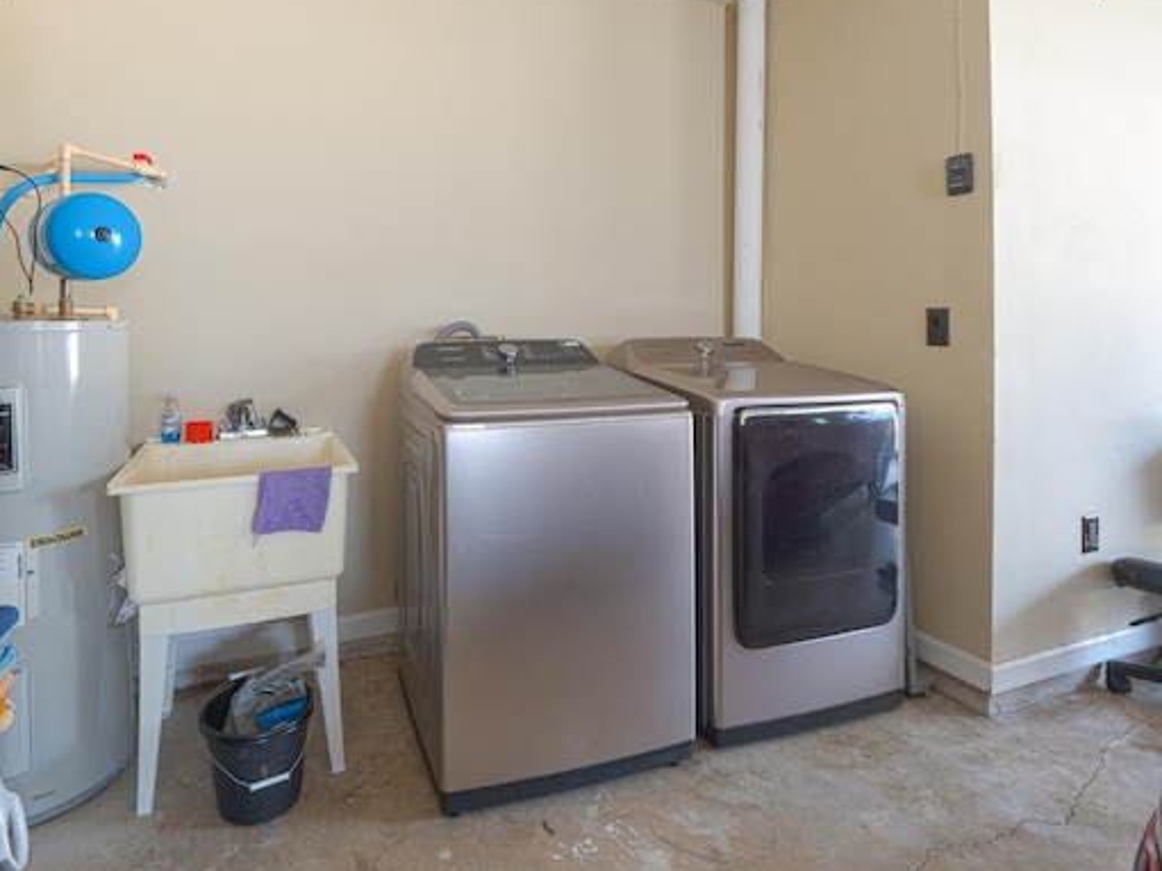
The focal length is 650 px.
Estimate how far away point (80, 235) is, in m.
1.61
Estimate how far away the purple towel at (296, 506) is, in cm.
157.3
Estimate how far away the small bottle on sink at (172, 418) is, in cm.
194.1
